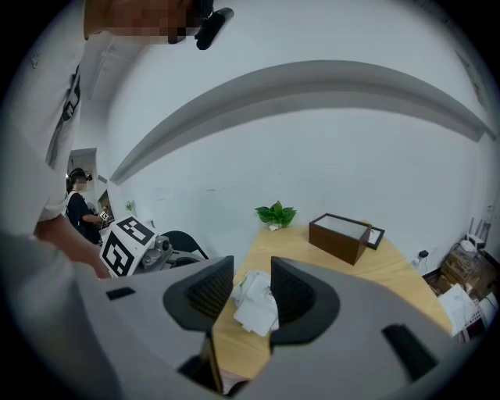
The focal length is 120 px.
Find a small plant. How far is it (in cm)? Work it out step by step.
Position in the image: (278, 217)
Endpoints: (261, 220), (293, 210)
Size in the image = √((293 - 261)² + (220 - 210)²) = 34 px
Real size ≈ 18.2 cm
Depth = focal length · real size / size in the image = 120 · 18.2 / 34 = 64.2 cm
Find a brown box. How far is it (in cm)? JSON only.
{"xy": [344, 237], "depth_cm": 30.8}
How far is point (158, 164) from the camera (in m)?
0.885
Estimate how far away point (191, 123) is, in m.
0.680
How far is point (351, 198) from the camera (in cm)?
50.1
